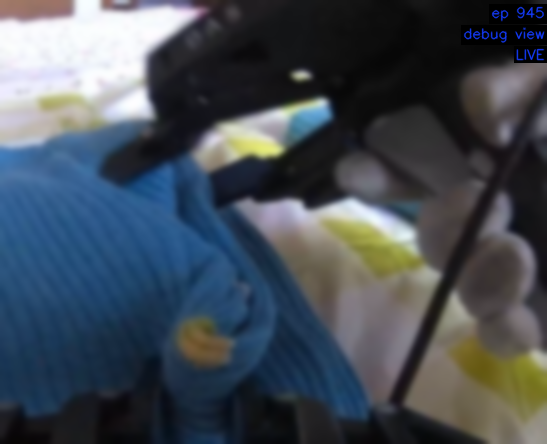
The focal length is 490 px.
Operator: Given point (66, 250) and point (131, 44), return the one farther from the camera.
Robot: Point (131, 44)
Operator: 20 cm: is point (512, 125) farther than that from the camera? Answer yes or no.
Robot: No
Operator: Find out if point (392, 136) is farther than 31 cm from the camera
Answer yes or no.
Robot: No
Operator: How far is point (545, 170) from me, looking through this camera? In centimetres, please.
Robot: About 11.4 cm
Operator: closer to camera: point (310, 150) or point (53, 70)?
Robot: Point (310, 150)
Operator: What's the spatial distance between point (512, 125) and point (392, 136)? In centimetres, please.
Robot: About 4.4 cm
